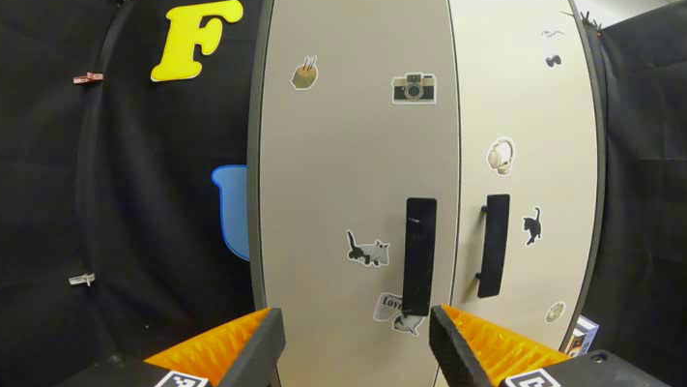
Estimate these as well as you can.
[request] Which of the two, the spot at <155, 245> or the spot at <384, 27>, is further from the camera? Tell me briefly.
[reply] Looks like the spot at <155, 245>.
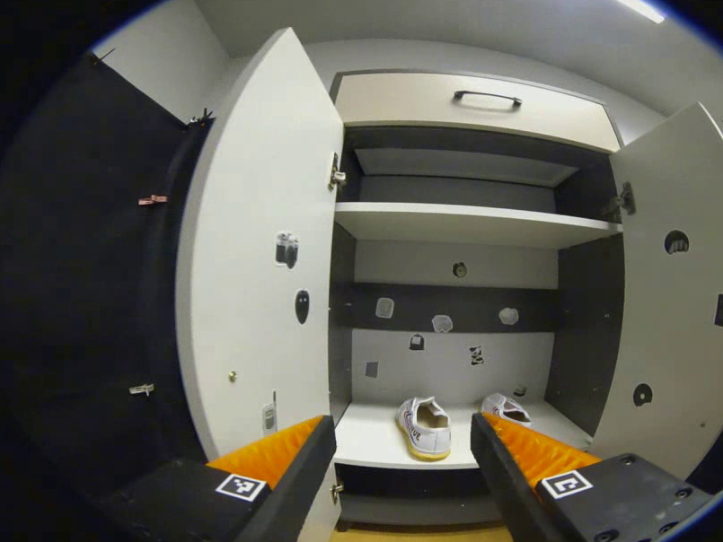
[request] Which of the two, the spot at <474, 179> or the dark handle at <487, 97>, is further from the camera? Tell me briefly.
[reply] Looks like the spot at <474, 179>.
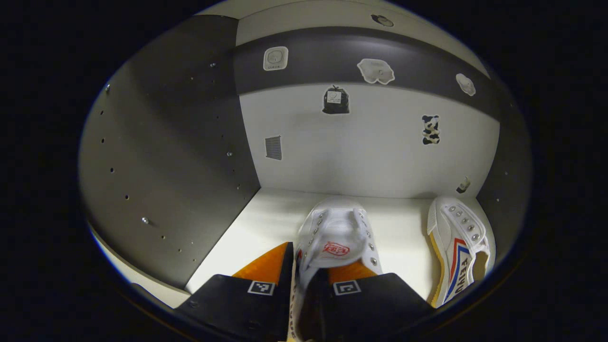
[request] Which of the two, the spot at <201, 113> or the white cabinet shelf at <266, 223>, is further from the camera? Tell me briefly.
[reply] Looks like the white cabinet shelf at <266, 223>.
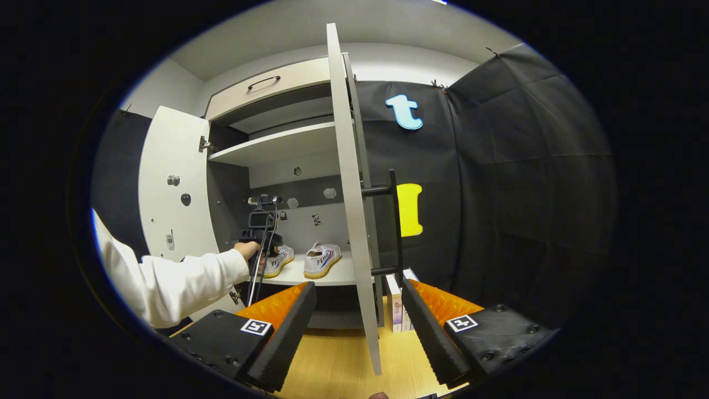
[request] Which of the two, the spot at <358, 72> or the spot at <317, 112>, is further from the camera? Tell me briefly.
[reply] Looks like the spot at <358, 72>.
